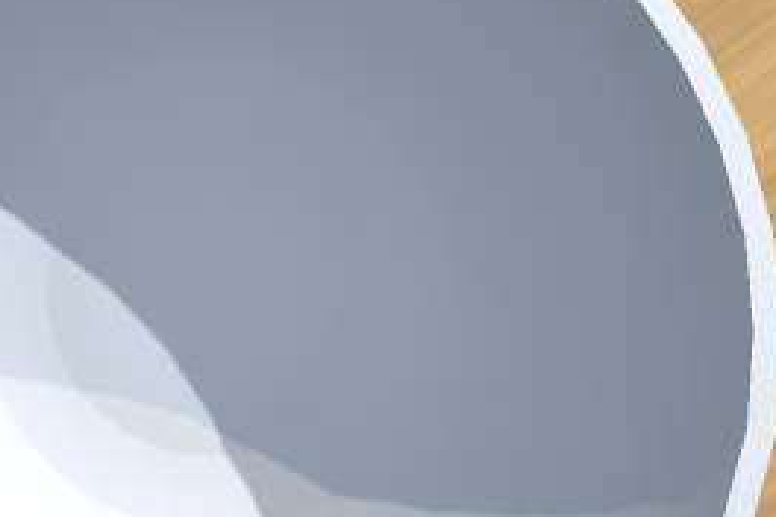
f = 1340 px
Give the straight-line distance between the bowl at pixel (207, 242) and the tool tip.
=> 0.08m.
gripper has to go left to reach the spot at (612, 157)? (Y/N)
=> N.
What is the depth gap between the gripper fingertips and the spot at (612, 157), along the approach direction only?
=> 0.07m.
